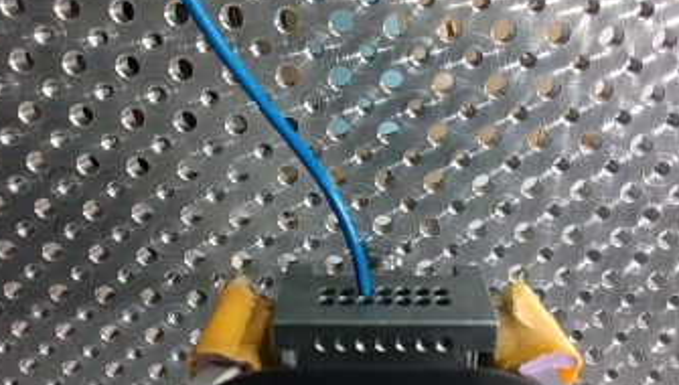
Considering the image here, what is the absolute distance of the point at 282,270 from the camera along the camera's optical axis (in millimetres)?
266

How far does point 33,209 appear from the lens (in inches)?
10.29

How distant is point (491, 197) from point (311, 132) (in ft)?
0.258

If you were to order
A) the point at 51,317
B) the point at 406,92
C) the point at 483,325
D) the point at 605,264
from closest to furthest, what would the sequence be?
1. the point at 483,325
2. the point at 406,92
3. the point at 605,264
4. the point at 51,317

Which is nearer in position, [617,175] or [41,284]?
[617,175]

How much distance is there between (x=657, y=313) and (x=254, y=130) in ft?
0.633

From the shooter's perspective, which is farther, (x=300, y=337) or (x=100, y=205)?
(x=100, y=205)

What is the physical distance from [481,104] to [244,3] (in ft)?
0.317

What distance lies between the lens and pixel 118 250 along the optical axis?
10.48 inches

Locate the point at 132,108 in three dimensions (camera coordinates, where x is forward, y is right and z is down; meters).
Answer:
(0.244, -0.080, -0.033)

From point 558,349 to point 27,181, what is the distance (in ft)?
0.751

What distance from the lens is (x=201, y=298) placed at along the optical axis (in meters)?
0.277

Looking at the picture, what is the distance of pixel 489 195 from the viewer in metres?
0.249

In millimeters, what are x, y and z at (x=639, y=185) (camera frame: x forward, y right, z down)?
(245, 123, -3)

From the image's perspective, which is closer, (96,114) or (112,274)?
(96,114)

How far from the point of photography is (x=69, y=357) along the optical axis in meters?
0.287

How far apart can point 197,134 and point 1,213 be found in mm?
92

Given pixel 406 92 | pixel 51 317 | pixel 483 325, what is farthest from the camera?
pixel 51 317

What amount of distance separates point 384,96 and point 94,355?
0.588ft

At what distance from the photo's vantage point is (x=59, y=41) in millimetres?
237

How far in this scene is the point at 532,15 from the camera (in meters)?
0.224

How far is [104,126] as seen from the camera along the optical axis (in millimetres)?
247

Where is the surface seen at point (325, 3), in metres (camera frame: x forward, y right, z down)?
(0.227, -0.005, -0.069)
